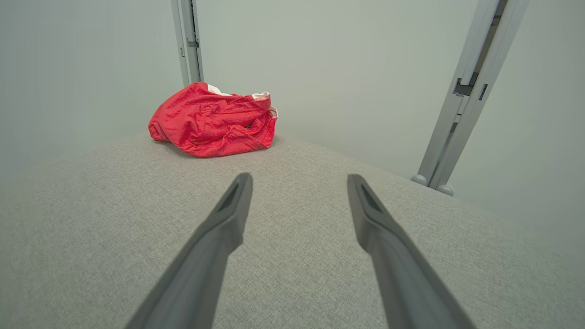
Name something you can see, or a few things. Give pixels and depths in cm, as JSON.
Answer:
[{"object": "garment", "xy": [213, 121], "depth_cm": 43.1}]

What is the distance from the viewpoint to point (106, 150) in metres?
0.428

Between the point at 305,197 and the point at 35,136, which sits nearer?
the point at 305,197

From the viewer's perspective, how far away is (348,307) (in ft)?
0.662

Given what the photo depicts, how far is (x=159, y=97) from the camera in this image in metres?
0.990

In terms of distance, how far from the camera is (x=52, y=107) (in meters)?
0.735

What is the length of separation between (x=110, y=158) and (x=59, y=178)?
0.075m

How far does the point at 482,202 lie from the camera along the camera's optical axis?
0.589m

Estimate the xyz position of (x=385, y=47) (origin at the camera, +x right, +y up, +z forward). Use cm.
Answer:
(23.7, 29.8, 59.9)

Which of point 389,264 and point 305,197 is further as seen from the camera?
point 305,197

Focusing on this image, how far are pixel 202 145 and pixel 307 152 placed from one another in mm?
189

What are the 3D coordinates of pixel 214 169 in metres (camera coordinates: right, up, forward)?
(-0.122, -0.008, 0.373)

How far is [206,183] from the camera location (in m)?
0.341

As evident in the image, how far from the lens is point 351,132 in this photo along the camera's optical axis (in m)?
0.742

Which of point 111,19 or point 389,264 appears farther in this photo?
point 111,19

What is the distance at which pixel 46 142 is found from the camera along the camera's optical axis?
753 mm

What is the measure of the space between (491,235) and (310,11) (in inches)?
27.09

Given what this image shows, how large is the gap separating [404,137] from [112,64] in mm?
1000
